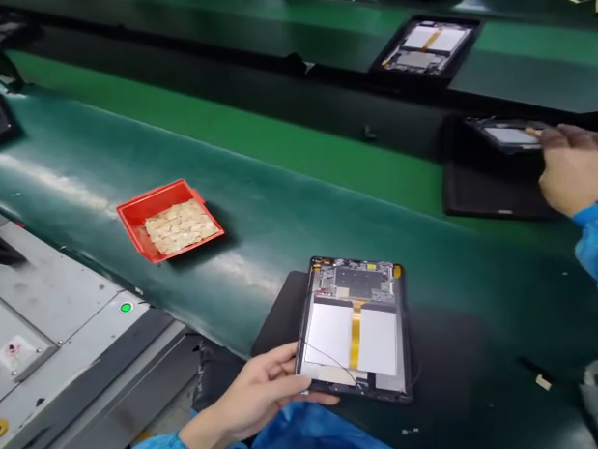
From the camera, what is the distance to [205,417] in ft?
0.92

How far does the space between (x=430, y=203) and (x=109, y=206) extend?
1.789 ft

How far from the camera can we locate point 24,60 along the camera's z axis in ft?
2.70

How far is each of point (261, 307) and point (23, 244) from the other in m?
0.54

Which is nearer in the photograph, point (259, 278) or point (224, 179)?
point (259, 278)

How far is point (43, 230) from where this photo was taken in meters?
0.52

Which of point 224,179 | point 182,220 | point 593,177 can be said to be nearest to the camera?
point 593,177

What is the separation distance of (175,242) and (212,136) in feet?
0.95

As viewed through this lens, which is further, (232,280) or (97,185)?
(97,185)

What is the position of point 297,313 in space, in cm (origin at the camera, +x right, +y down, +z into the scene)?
(-0.3, 14.7, 37.3)

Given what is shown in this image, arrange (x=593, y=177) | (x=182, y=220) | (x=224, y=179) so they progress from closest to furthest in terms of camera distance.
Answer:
(x=593, y=177) < (x=182, y=220) < (x=224, y=179)

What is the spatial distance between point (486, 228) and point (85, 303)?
65.8 cm

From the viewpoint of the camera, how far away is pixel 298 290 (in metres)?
0.40

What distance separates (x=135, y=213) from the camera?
0.50 meters

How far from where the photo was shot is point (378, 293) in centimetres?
39.0

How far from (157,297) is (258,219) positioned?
22.5cm

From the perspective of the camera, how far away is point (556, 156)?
37.3cm

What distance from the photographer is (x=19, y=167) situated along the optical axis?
62.0cm

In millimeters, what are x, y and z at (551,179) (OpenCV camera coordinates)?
(281, -65, 378)

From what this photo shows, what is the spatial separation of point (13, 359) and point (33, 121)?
0.68 meters

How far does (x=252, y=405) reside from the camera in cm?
28.4

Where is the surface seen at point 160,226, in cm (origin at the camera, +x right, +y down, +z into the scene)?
(-23.1, 0.4, 48.8)

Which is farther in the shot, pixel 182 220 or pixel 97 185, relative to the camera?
pixel 97 185
